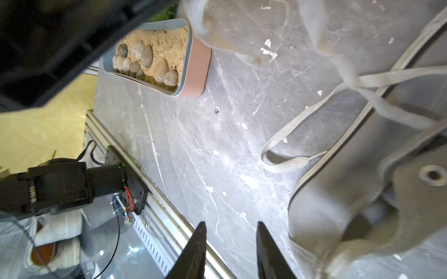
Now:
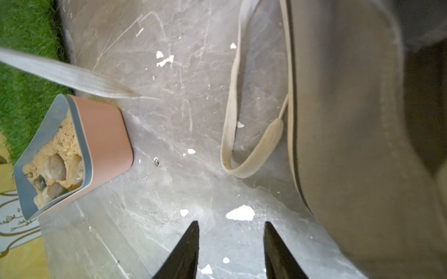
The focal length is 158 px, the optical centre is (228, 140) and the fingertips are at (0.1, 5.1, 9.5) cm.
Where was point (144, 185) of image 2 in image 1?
[199, 116]
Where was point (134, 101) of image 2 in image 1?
[226, 56]
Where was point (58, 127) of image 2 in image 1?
[162, 29]
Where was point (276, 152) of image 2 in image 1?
[293, 172]
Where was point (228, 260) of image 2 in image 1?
[226, 194]
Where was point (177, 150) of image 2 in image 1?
[236, 117]
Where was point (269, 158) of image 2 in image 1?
[287, 172]
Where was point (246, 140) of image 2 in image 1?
[282, 151]
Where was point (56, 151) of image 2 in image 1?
[150, 43]
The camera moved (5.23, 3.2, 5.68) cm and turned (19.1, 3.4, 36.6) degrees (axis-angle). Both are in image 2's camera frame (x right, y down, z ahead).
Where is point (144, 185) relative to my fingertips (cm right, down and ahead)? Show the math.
Same point in image 1: (199, 116)
Lens distortion: small
Corrected for the turn = (199, 116) rotated by (-19.1, -3.4, -36.6) degrees = (197, 192)
Shift in x = 197 - 144 = 53 px
Pixels from centre = 197 - 228 = -31 px
Depth = (focal length × move right - pixels from centre × move ahead) / shift = (158 × 5.23 - (-31) × 5.68) / 53 = (826.34 - (-176.08)) / 53 = 1002.42 / 53 = 18.9 cm
Right of the camera ≈ -10.0 cm
Down from the camera ≈ 5.1 cm
Offset = (right, down, depth) - fingertips = (-10.0, 5.1, 18.9) - (0.1, 5.1, 9.5) = (-10.1, 0.0, 9.4) cm
Would the fingertips close on that exact spot? no
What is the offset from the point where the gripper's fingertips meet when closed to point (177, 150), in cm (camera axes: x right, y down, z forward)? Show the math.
Same point in image 1: (236, 117)
Lens distortion: small
Corrected for the turn = (236, 117) rotated by (-19.1, -3.4, -36.6) degrees = (228, 169)
Shift in x = 228 - 177 = 51 px
Pixels from centre = 228 - 228 = 0 px
Depth = (focal length × move right - pixels from centre × move ahead) / shift = (158 × 5.23 - 0 × 5.68) / 51 = (826.34 - 0) / 51 = 826.34 / 51 = 16.2 cm
Right of the camera = (x - centre x) × depth / focal length = (177 - 228) × 16.2 / 158 = -5.2 cm
Down from the camera = (y - centre y) × depth / focal length = (150 - 140) × 16.2 / 158 = 1.0 cm
Offset = (right, down, depth) - fingertips = (-5.2, 1.0, 16.2) - (0.1, 5.1, 9.5) = (-5.3, -4.1, 6.7) cm
Would the fingertips close on that exact spot? no
